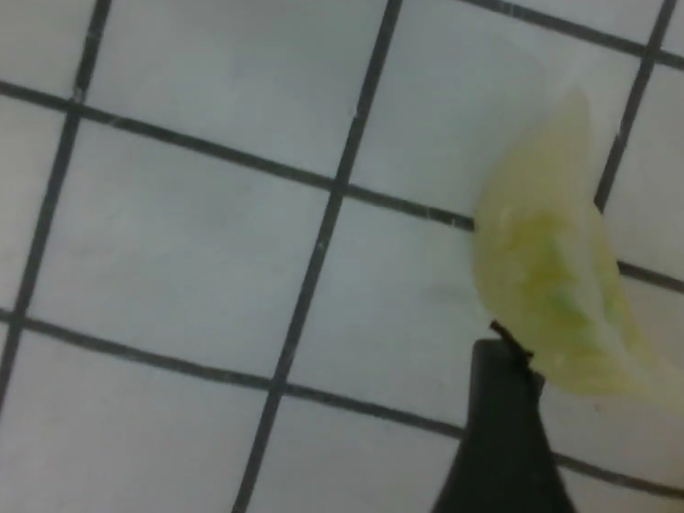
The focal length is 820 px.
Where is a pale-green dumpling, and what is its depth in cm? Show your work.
Location: (556, 286)
Edge pixels: (481, 296), (612, 253)
Span in the image = sqrt((612 - 481)^2 + (296 - 253)^2) = 138 px
Physical span ≈ 2.7 cm
Distance from the camera = focal length * physical span / span in the image = 820 * 2.7 / 138 = 16.0 cm
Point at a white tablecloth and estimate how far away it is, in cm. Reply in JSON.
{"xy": [202, 38], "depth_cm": 14.2}
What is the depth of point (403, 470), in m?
0.156
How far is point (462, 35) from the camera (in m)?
0.146
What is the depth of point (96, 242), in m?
0.145
